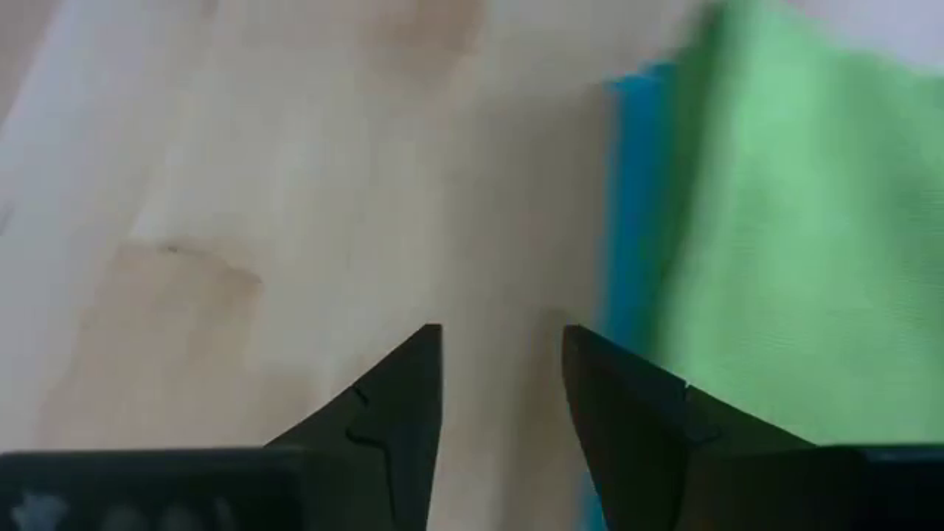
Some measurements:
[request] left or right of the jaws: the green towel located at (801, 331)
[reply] right
